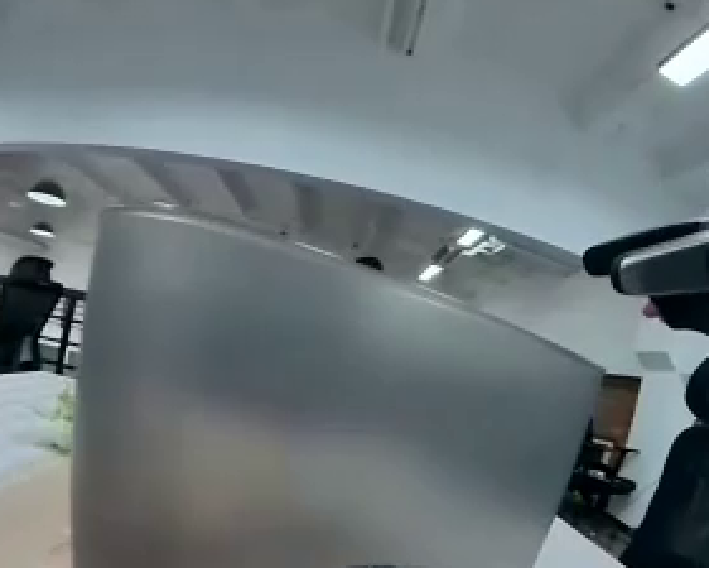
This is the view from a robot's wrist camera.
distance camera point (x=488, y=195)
About 10.5 ft from the camera.

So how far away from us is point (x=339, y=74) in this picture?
About 10.7 ft.

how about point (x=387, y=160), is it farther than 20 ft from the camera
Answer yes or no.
no

